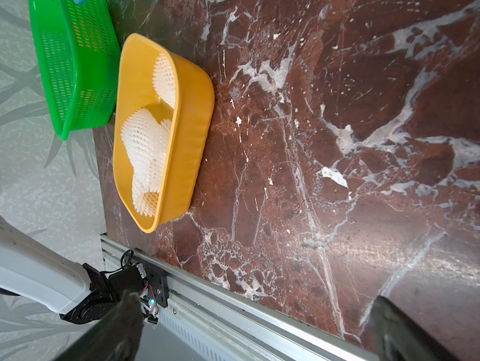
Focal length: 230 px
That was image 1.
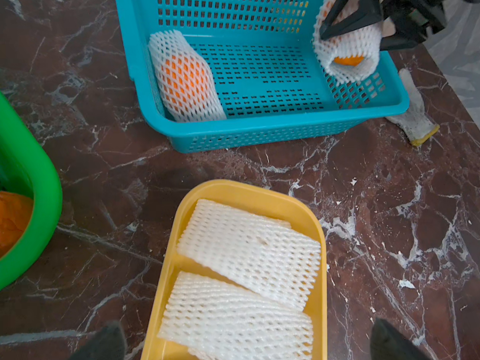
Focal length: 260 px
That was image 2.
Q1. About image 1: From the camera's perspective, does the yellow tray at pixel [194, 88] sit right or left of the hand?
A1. left

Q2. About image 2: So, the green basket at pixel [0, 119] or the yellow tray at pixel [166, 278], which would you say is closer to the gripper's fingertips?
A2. yellow tray

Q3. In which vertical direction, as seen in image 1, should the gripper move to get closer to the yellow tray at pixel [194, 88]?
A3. up

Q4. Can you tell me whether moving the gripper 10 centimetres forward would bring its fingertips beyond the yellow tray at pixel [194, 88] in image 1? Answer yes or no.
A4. No.

